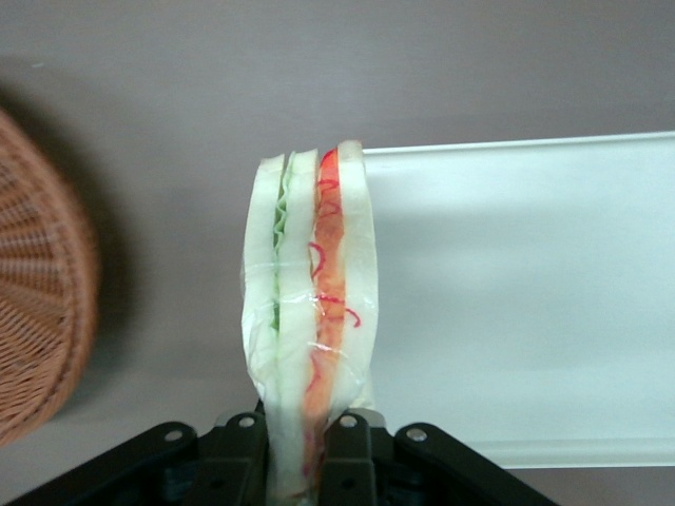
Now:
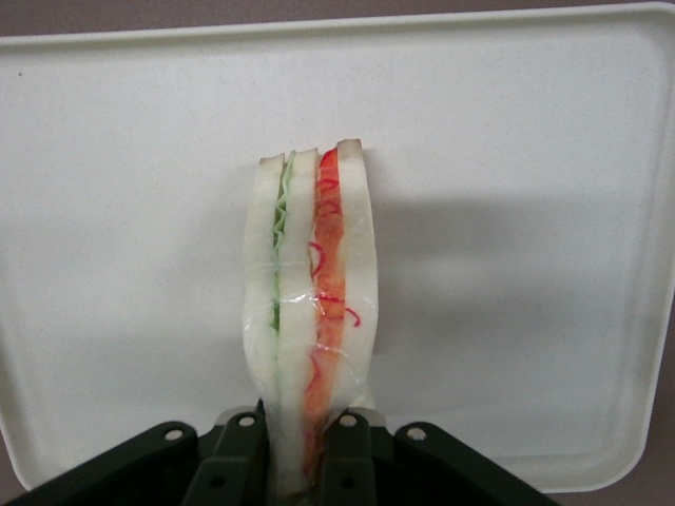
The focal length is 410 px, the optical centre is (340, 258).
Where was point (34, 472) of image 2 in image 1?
hidden
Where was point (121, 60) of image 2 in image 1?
[459, 156]
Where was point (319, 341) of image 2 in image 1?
moved
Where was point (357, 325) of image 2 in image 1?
moved
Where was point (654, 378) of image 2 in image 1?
out of view
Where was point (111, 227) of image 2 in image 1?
[429, 266]
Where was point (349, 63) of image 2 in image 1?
[615, 158]
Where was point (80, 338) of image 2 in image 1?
[390, 345]
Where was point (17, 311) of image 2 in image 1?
hidden
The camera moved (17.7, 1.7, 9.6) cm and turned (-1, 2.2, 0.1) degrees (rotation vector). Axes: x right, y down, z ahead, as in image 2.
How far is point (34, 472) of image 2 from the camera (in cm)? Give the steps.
In image 1: hidden, so can't triangulate
Depth by eye ≈ 25.2 cm
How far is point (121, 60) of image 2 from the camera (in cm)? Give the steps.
In image 1: (459, 156)
Lens distortion: small
Corrected for the turn = (459, 156) rotated by (1, -2.2, -0.1) degrees = (442, 149)
Parallax in x = 442 − 121 = 321 px
Pixels from centre = 442 − 340 = 102 px
Depth = (focal length × move right − pixels from centre × move ahead) / parallax = (410 × 17.7 − 102 × 9.6) / 321 = (7257 − 979.2) / 321 = 6277.8 / 321 = 19.6 cm
